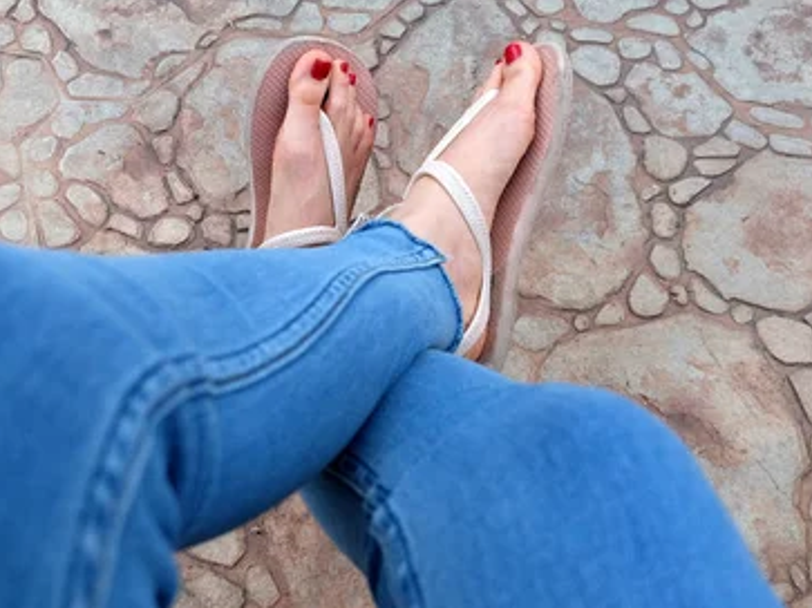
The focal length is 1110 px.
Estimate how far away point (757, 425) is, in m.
0.757
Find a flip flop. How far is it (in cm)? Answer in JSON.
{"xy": [508, 202], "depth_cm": 80.3}
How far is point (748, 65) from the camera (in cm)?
92.3
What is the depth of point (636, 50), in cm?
93.2
